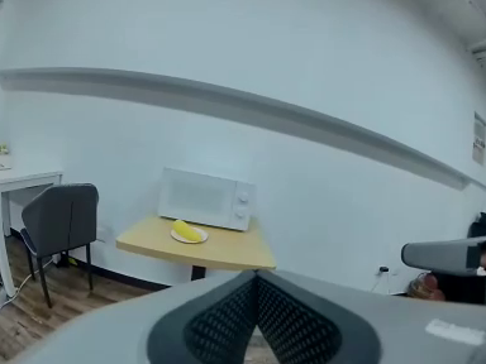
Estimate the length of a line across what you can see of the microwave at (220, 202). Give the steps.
Physical size ≈ 45.7 cm
Opposite edges: (161, 191), (253, 209)
Size in the image = sqrt((253 - 161)^2 + (209 - 191)^2) = 94 px
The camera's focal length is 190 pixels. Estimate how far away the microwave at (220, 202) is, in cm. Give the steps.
Depth = focal length * physical size / size in the image = 190 * 45.7 / 94 = 92.4 cm
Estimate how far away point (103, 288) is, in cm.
111.7
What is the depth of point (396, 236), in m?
1.42
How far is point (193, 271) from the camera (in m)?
0.93
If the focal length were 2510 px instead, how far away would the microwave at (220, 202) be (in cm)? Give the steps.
Depth = focal length * physical size / size in the image = 2510 * 45.7 / 94 = 1220.3 cm
